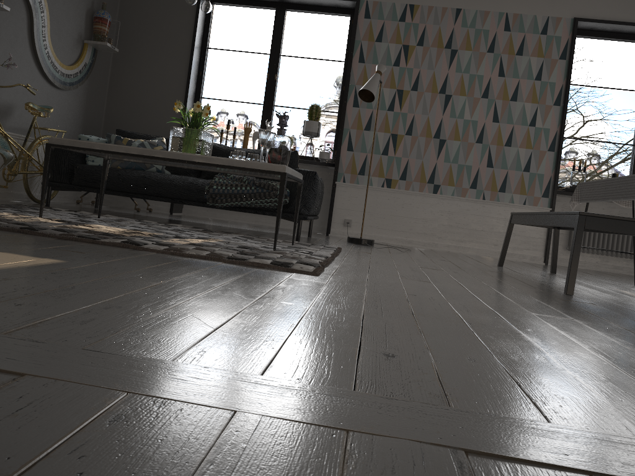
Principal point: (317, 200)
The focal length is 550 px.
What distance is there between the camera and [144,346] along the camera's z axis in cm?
101

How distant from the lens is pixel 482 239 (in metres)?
5.84

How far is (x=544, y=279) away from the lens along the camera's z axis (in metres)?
3.77

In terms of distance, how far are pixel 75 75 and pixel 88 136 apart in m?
1.16

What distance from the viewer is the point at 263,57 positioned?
124ft

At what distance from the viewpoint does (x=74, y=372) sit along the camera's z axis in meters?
0.83

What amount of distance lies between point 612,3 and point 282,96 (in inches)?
1287

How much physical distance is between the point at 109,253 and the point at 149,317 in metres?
1.09

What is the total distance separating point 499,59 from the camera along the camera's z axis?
5874mm

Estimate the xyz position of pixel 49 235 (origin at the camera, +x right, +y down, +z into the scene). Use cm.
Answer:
(-123, 16, 252)

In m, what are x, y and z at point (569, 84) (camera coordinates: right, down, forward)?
(2.65, -1.22, 5.76)

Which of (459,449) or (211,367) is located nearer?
(459,449)

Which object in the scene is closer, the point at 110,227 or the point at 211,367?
the point at 211,367

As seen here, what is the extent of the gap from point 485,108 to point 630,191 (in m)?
2.40

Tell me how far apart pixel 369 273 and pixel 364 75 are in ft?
12.2

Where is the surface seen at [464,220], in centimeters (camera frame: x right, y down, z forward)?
(157, 22, 587)

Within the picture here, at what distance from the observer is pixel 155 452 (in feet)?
2.03

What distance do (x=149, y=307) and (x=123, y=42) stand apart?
5.70 m

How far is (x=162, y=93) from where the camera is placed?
6.26 meters

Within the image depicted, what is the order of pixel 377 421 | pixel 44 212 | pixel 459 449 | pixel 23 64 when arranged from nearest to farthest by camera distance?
pixel 459 449 → pixel 377 421 → pixel 44 212 → pixel 23 64

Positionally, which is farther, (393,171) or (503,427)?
(393,171)

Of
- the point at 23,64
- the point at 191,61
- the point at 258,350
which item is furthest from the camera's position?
the point at 191,61

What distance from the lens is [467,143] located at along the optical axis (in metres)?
5.89
